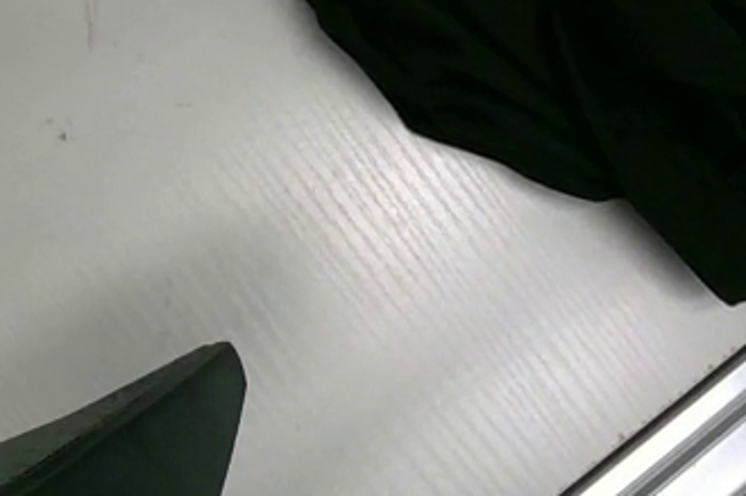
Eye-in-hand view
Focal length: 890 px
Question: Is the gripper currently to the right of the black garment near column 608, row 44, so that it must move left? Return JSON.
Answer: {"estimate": false}

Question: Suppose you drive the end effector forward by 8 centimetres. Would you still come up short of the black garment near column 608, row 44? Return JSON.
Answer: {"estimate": true}

